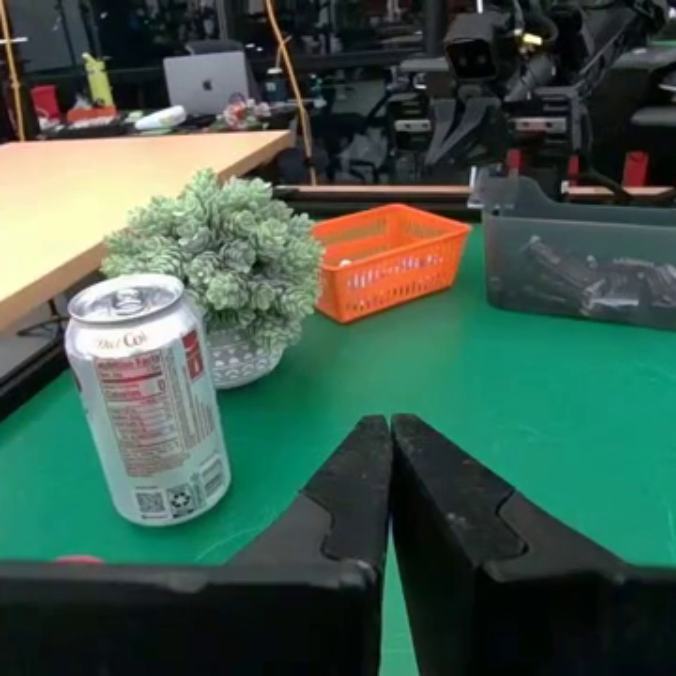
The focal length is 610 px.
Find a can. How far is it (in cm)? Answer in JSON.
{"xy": [134, 329], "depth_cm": 27.1}
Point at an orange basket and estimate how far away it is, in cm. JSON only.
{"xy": [372, 265], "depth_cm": 50.2}
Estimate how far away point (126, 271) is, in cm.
38.1
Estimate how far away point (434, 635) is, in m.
0.080
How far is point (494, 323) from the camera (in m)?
0.498
